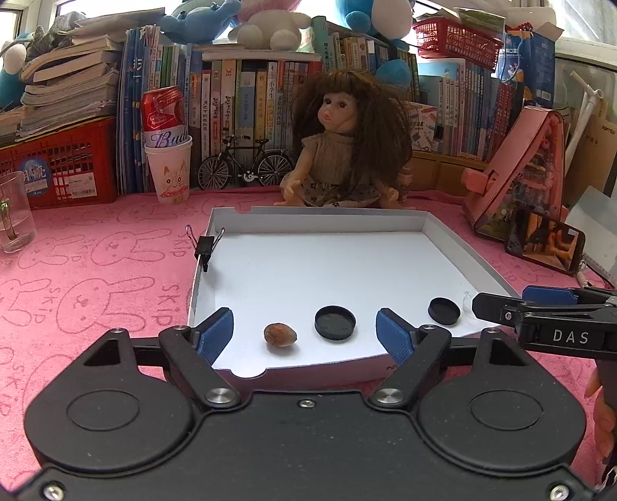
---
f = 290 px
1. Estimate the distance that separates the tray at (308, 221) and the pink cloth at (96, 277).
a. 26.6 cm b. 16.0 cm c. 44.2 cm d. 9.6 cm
a
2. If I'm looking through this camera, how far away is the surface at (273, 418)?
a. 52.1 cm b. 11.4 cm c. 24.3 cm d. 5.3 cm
d
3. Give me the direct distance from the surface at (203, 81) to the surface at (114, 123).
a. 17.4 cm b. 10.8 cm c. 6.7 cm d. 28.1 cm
a
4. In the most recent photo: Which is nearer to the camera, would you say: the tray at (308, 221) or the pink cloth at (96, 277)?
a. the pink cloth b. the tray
a
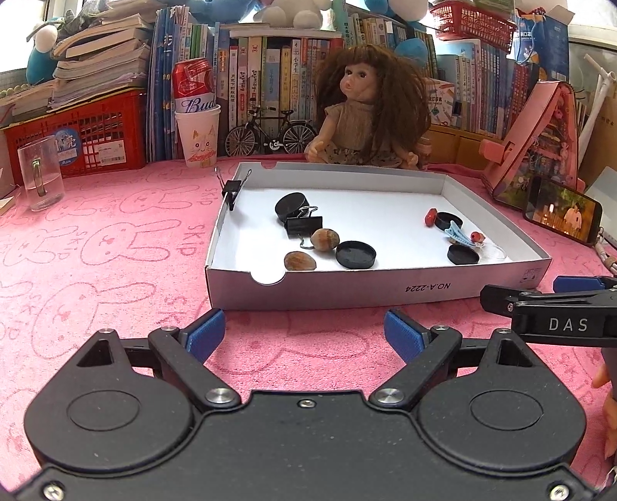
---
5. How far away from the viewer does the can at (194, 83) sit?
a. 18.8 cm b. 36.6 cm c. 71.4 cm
b
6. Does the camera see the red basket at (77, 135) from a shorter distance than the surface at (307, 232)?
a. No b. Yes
a
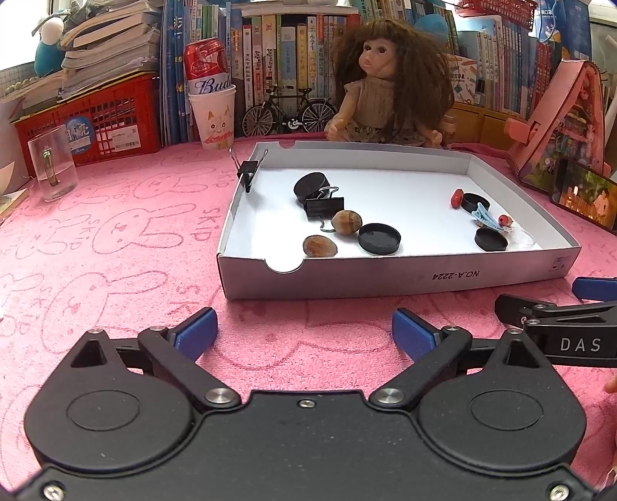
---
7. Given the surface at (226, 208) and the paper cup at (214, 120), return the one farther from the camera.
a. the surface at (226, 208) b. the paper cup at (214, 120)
b
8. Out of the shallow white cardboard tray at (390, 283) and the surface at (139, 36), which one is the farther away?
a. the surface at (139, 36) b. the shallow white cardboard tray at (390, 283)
a
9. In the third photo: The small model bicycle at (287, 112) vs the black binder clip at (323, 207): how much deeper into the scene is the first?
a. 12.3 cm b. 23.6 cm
b
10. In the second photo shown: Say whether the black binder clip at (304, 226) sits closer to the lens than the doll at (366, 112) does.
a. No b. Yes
b
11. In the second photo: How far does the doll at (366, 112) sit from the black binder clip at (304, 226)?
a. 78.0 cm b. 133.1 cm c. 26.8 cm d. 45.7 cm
c
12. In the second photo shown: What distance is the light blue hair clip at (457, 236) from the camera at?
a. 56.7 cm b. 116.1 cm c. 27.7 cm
c
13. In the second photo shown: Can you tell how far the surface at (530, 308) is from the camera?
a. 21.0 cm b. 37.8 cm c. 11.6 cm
c
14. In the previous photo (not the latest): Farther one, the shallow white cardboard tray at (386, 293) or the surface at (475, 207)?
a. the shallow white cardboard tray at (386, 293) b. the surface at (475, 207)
b
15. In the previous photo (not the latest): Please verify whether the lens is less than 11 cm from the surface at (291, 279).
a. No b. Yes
a
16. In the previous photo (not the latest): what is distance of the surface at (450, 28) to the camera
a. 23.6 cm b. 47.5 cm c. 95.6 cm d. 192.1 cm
b
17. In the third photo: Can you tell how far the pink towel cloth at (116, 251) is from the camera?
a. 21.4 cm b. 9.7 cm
a
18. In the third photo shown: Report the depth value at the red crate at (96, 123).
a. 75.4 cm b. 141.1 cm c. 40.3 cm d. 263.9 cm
c
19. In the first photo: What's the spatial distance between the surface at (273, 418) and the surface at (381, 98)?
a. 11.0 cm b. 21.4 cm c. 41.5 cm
c
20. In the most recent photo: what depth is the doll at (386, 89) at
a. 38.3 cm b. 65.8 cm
a
